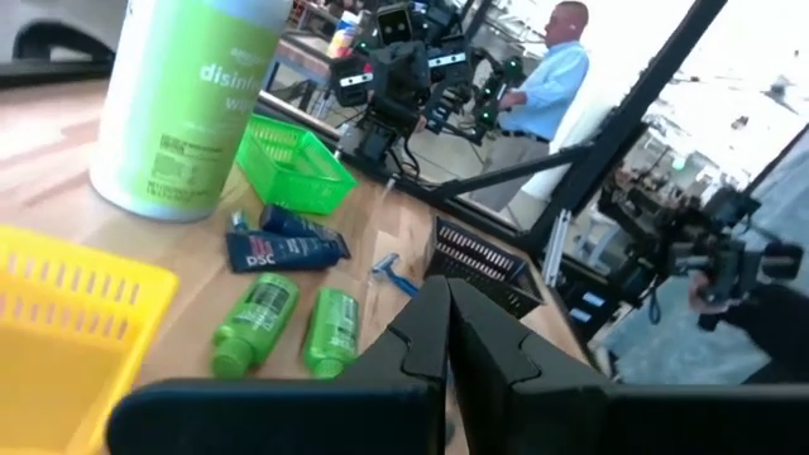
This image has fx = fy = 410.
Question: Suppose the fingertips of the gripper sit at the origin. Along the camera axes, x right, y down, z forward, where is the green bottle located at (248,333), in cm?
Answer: (-11.7, 4.9, 16.5)

